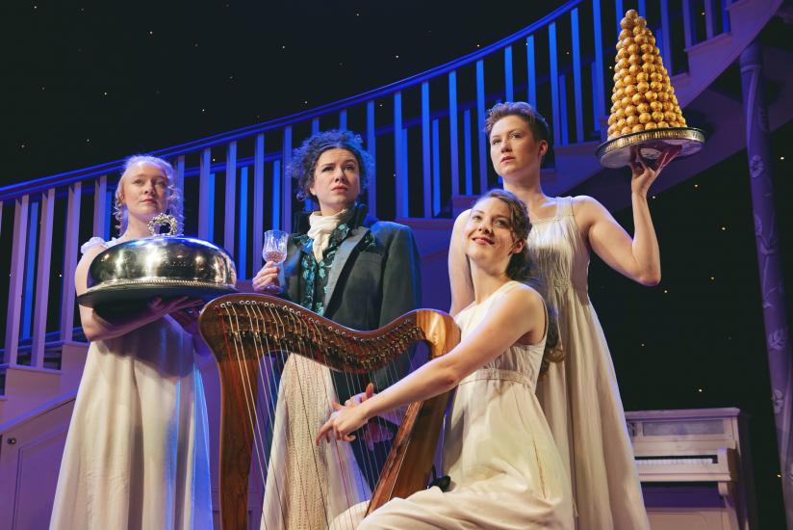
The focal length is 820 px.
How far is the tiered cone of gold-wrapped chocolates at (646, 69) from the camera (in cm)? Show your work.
Edges: (629, 9), (649, 130)
Real size ≈ 32.7 cm
Apparent size = √((649 − 629)² + (130 − 9)²) = 123 px
Distance from the camera = focal length × real size ÷ apparent size = 820 × 32.7 ÷ 123 = 218.0 cm
